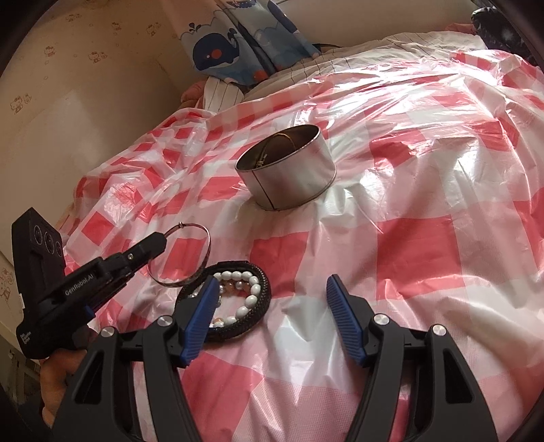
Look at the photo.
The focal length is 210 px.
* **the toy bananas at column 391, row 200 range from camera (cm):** not visible
* **range to the spot at column 261, row 253 (cm):** 17.3
* **depth at the sheet at column 425, row 238 (cm):** 10.4
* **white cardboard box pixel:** not in this picture
